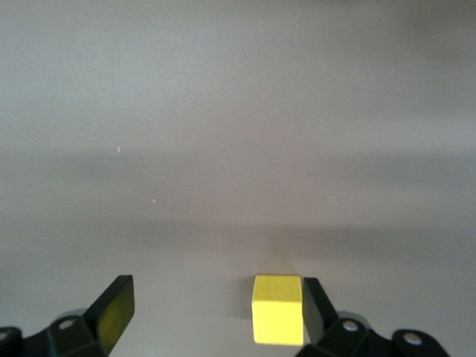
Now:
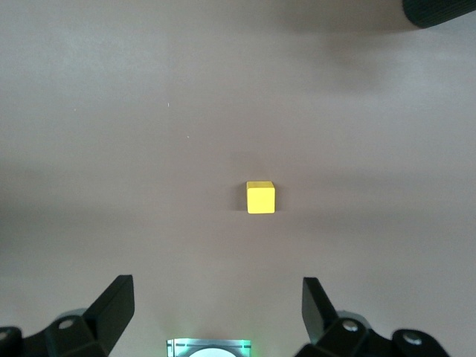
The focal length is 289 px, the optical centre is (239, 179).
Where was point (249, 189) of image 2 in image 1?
[255, 302]
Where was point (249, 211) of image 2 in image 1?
[255, 339]
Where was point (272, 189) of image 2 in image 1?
[295, 303]
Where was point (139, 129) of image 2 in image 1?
[79, 188]
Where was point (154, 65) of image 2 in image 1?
[91, 84]
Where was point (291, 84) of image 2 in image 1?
[334, 104]
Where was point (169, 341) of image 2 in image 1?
out of view
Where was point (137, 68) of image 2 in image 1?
[66, 91]
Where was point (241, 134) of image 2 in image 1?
[242, 197]
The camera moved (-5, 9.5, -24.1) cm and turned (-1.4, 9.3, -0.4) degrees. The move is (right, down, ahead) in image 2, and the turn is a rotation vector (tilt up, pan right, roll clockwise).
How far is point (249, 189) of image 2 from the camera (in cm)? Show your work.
In image 1: (255, 302)
Lens distortion: small
With the camera's turn undone = (255, 302) rotated by (1.4, -9.3, 0.4) degrees = (207, 294)
Shift in y = 294 - 189 = 105 px
Pixels from centre = 294 - 179 = 115 px
Depth = (focal length · move down - pixels from centre · move ahead) / shift = (289 · 9.5 - 115 · (-24.1)) / 105 = (2745.5 - (-2771.5)) / 105 = 5517 / 105 = 52.5 cm
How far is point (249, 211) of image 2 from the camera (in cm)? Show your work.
In image 1: (255, 339)
Lens distortion: small
With the camera's turn undone = (255, 339) rotated by (1.4, -9.3, 0.4) degrees = (207, 331)
Shift in y = 331 - 211 = 120 px
Pixels from centre = 331 - 179 = 152 px
Depth = (focal length · move down - pixels from centre · move ahead) / shift = (289 · 9.5 - 152 · (-24.1)) / 120 = (2745.5 - (-3663.2)) / 120 = 6408.7 / 120 = 53.4 cm
